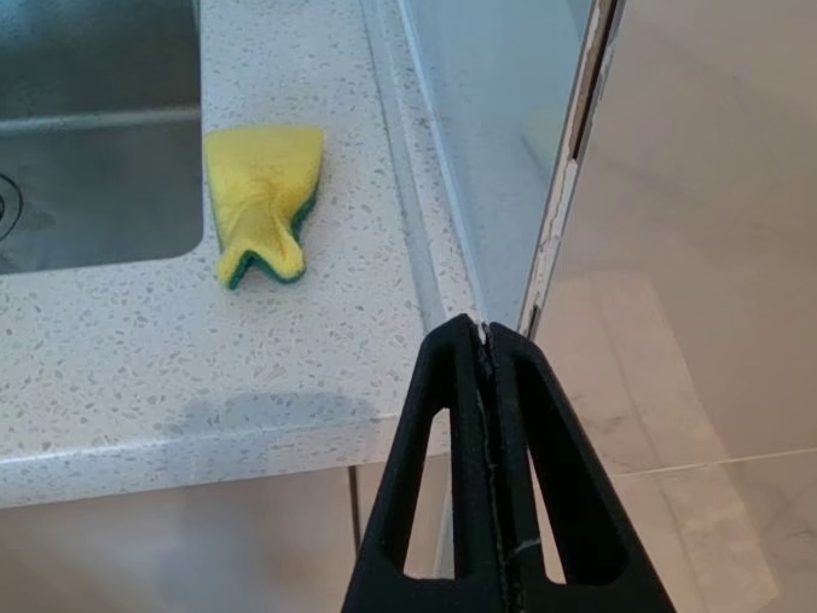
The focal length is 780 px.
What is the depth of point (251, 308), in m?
0.357
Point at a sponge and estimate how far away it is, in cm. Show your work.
Position in the image: (261, 156)
Opposite edges: (213, 207), (311, 207)
Size in pixels = 311 - 213 = 98 px
Actual size ≈ 4.7 cm
Depth = focal length · actual size / size in pixels = 780 · 4.7 / 98 = 37.4 cm
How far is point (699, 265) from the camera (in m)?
0.232
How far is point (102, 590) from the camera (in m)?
0.436
